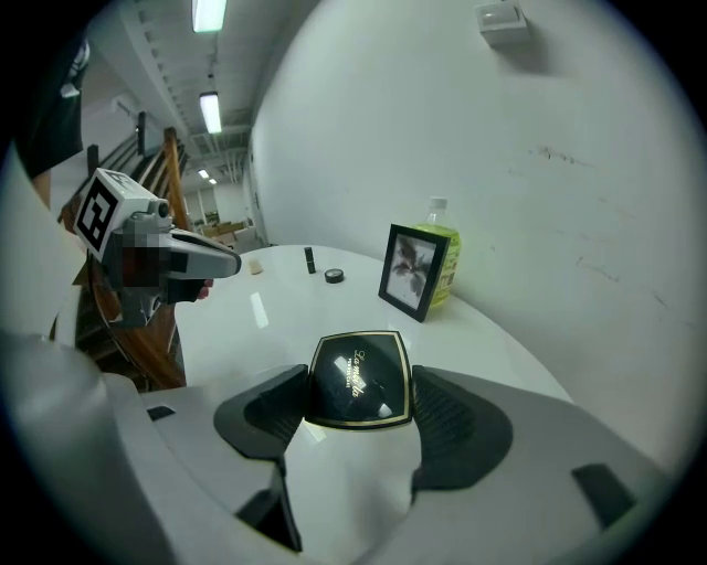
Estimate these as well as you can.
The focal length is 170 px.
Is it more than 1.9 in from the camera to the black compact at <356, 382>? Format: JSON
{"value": true}
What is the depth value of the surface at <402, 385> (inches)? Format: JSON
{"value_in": 2.8}
